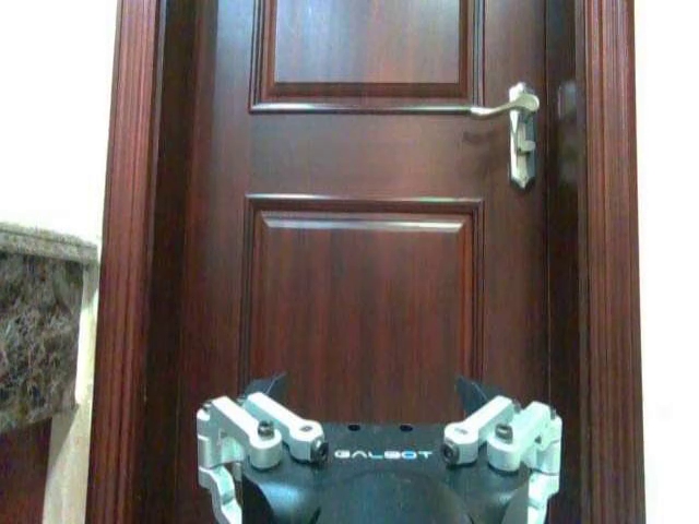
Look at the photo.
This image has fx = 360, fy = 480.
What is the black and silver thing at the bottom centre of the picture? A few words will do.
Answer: A robot gripper
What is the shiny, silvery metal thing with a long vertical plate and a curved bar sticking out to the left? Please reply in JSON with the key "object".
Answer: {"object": "door handle"}
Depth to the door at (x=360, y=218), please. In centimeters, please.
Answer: 64.5
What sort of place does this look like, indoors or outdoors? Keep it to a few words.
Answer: Indoors, by white walls
